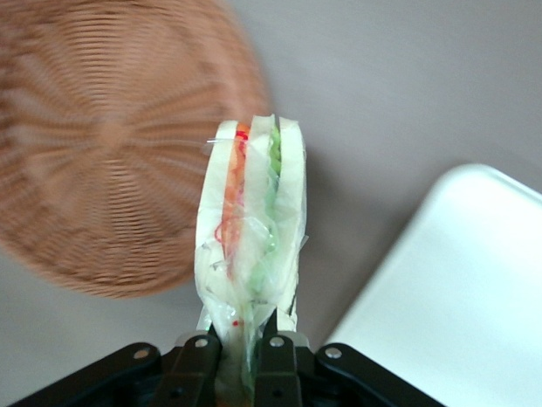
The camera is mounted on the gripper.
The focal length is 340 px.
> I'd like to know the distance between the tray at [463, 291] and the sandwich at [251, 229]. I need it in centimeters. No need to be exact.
roughly 27 cm
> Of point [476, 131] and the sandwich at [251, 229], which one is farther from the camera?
point [476, 131]
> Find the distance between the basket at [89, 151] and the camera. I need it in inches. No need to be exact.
Approximately 13 in.
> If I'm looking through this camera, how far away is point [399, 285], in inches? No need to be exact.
I'd estimate 13 in.
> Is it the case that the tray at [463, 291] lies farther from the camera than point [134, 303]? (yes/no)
no
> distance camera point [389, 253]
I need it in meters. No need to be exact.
Approximately 0.32 m.
